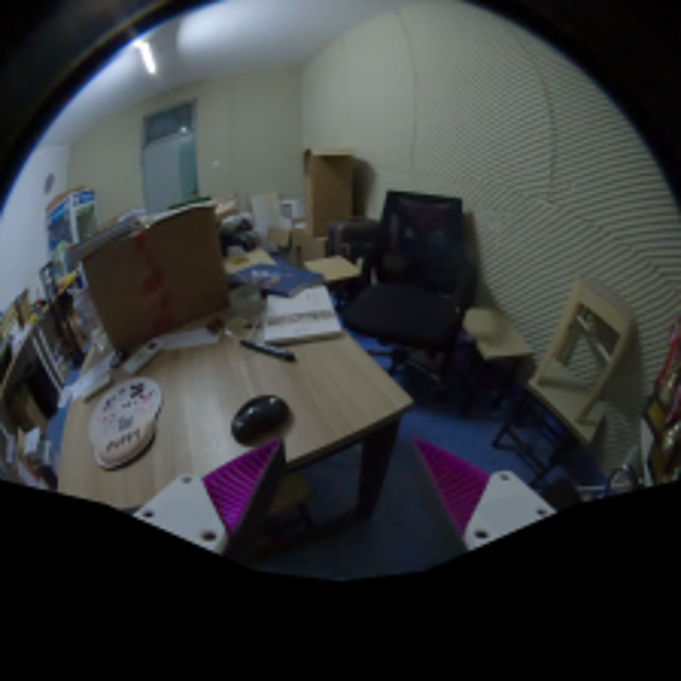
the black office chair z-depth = 56.6 inches.
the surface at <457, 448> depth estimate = 42.6 inches.
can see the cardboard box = YES.
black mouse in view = YES.
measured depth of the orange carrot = No orange carrot in this image.
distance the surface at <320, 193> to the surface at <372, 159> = 21.9 inches.
